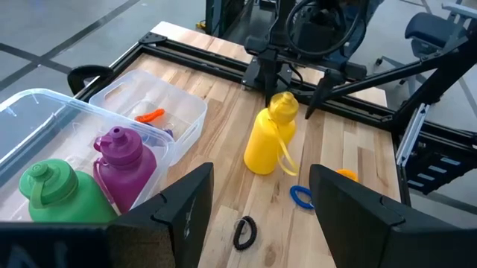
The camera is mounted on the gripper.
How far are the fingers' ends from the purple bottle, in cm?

Approx. 24.5 centimetres

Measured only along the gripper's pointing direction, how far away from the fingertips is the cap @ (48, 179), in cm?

Approx. 11.7 centimetres

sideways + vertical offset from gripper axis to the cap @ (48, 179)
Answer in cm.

20.6 centimetres left, then 7.0 centimetres down

